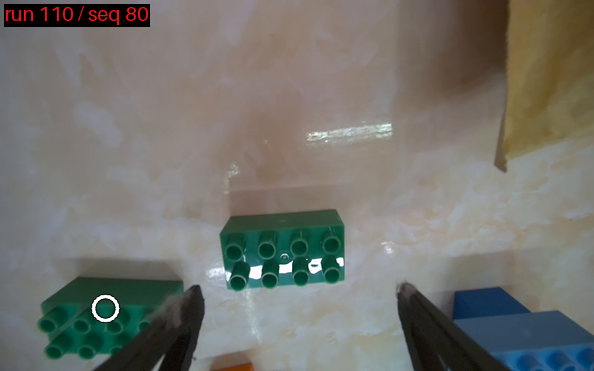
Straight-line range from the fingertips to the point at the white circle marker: one hundred five millimetres.
